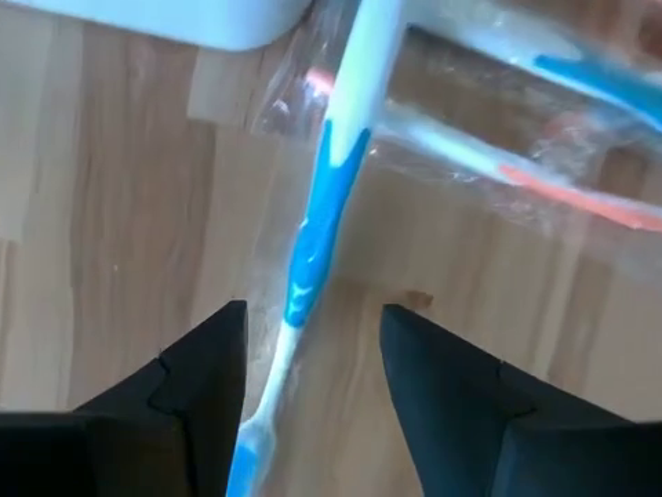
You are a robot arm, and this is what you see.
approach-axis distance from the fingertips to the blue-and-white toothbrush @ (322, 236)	0.026 metres.
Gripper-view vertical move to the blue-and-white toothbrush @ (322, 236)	Up.
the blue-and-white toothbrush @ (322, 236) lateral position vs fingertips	Right by 0.003 metres.
